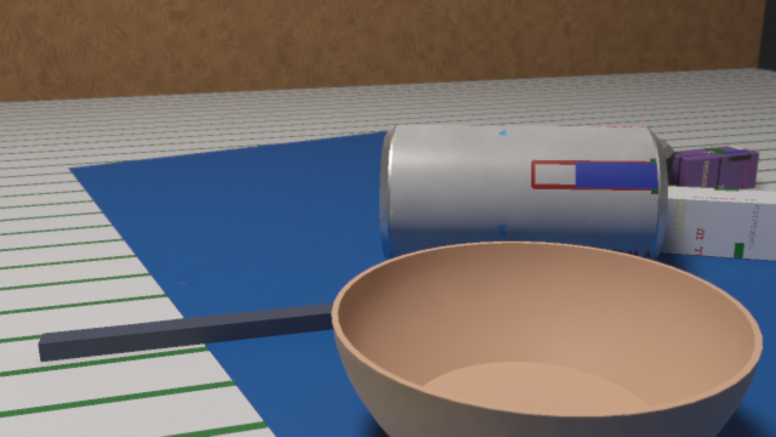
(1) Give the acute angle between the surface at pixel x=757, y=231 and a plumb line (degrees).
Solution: about 0°
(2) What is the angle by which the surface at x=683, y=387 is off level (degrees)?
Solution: about 54°
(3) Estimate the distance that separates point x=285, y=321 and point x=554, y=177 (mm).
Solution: about 127 mm
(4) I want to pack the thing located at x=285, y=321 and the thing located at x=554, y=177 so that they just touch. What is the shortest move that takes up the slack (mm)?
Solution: about 27 mm
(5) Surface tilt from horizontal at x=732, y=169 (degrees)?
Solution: about 90°
